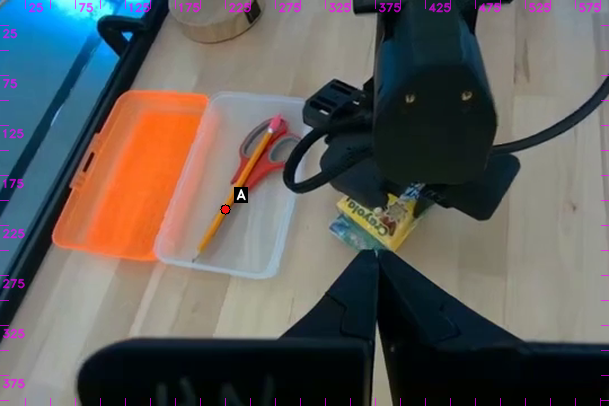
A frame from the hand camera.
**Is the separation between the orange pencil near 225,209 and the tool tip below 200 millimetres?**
No.

